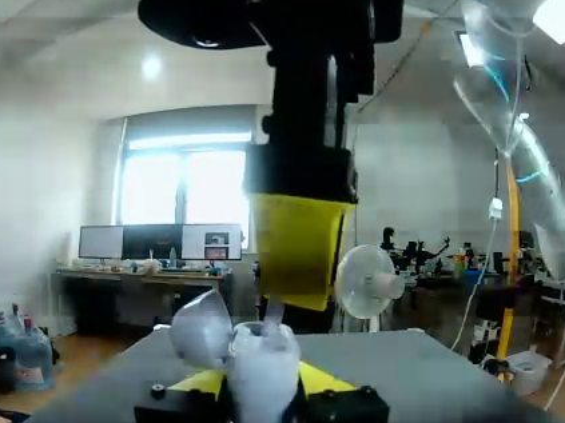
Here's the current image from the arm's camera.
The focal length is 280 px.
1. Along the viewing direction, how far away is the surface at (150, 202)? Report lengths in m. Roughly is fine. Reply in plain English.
Somewhere near 2.9 m.
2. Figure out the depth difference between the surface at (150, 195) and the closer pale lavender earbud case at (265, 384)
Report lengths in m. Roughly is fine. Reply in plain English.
Depth difference is 2.9 m.
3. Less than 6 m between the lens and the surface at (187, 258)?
yes
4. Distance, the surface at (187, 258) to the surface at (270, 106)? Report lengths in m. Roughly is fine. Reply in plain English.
Around 1.9 m.
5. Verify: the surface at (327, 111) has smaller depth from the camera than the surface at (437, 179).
yes
